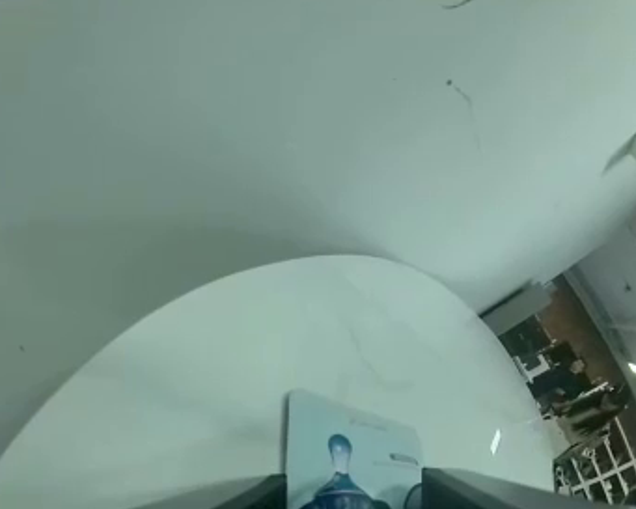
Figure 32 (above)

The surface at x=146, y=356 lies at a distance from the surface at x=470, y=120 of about 309 mm.
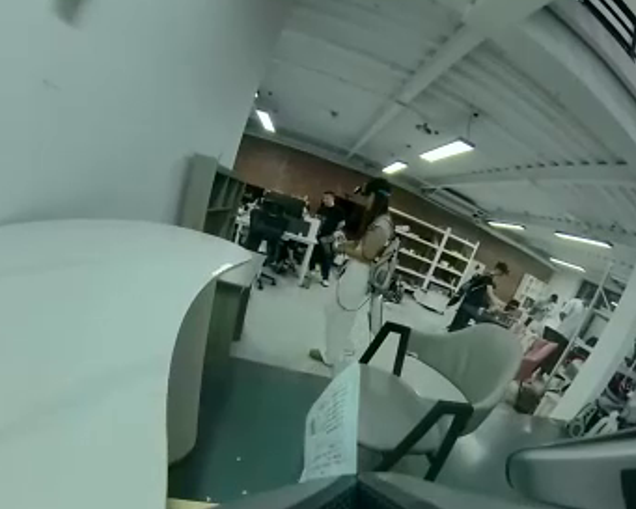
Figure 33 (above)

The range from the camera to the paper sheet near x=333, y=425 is 116 mm.
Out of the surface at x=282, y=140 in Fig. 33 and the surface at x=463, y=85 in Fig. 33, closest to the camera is the surface at x=463, y=85 in Fig. 33.
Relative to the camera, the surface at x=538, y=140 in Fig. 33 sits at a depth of 2672 mm.
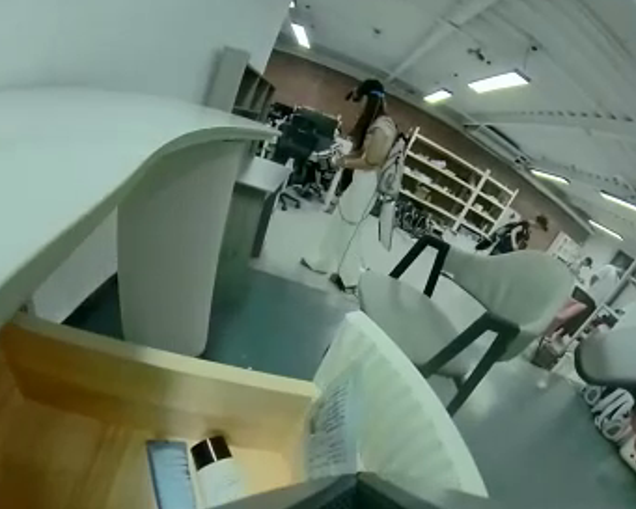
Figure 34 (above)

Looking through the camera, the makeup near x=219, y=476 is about 186 mm away.
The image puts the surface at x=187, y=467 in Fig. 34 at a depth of 191 mm.
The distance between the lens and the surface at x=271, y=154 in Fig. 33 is 5587 mm.
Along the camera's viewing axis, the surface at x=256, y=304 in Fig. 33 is 3106 mm out.
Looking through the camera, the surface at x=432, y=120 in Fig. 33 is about 3494 mm away.
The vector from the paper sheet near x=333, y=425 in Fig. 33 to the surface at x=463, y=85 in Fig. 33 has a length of 3266 mm.
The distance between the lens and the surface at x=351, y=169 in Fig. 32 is 246 mm.
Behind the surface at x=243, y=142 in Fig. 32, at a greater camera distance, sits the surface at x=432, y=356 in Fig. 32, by 89 mm.
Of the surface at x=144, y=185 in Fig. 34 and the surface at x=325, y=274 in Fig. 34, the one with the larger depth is the surface at x=325, y=274 in Fig. 34.
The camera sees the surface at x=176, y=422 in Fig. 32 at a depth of 83 mm.
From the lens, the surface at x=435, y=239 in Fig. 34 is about 949 mm away.
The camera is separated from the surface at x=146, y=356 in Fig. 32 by 95 mm.
